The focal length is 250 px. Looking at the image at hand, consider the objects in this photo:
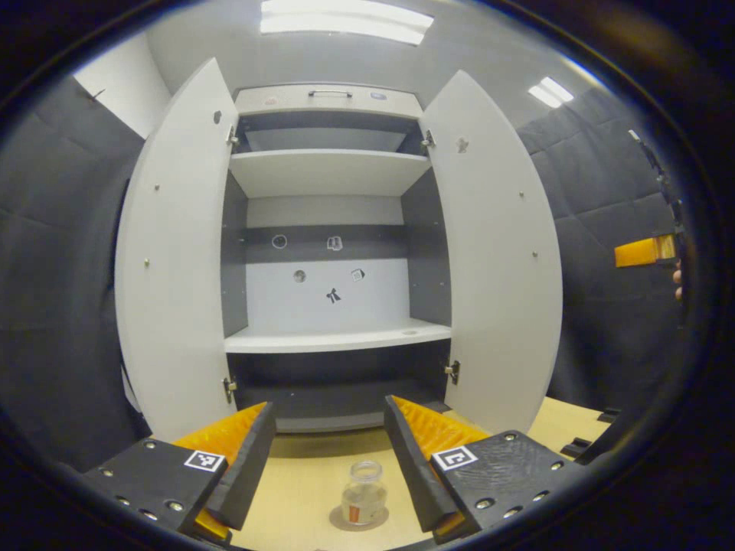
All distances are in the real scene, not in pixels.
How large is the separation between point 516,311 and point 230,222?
64.3 cm

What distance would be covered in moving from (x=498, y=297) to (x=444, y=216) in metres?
0.254

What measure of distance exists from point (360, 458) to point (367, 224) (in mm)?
771

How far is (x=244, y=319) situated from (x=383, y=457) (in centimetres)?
58.9

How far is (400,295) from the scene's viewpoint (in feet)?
2.638

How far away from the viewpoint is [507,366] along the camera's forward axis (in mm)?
343

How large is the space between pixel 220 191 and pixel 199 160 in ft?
0.399

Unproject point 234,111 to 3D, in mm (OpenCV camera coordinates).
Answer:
(-303, -474, 410)

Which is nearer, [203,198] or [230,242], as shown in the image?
[203,198]

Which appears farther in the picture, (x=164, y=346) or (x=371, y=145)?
(x=371, y=145)

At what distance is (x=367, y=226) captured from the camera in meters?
0.785

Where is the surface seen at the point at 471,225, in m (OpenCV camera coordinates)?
(0.208, -0.111, 0.446)

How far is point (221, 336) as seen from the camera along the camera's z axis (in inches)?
15.84

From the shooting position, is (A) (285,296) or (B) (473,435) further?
(A) (285,296)

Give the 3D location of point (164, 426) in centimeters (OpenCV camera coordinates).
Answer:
(-22.8, 20.9, 15.9)

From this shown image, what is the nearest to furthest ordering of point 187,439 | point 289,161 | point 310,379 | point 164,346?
point 187,439 → point 164,346 → point 289,161 → point 310,379

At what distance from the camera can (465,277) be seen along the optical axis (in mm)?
479

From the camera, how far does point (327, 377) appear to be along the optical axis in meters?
0.704

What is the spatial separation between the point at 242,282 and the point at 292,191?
0.352 m

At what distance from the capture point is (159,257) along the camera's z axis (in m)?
0.217

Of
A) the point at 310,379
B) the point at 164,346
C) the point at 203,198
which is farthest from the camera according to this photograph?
the point at 310,379

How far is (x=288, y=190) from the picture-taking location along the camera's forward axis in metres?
0.688

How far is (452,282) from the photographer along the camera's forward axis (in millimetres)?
528
